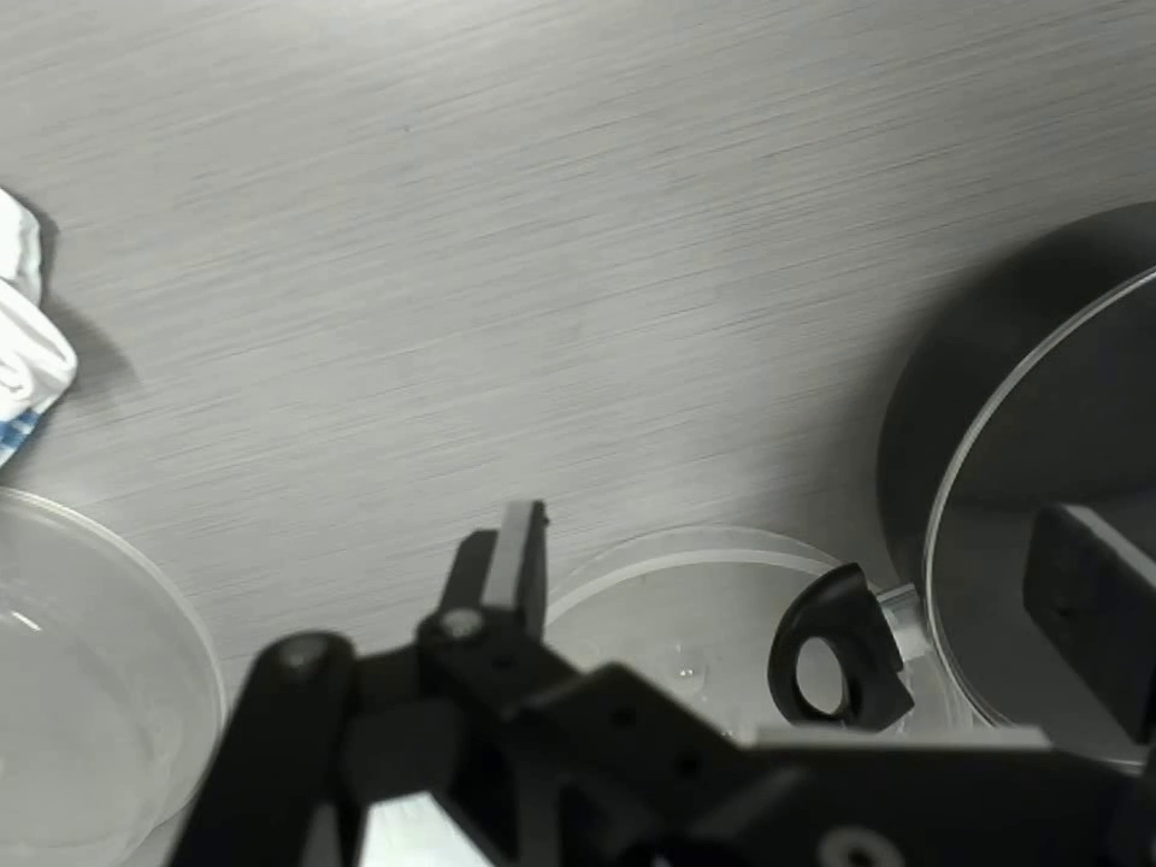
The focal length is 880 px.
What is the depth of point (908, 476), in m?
0.380
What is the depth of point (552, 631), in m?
0.489
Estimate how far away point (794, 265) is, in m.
0.411
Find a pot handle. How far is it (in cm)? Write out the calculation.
Position in the image: (833, 615)
Edges: (769, 690), (892, 633)
Apparent span = sqrt((892 - 769)^2 + (690 - 633)^2) = 136 px
Actual span ≈ 5.7 cm
Depth = focal length * actual span / apparent span = 880 * 5.7 / 136 = 36.9 cm
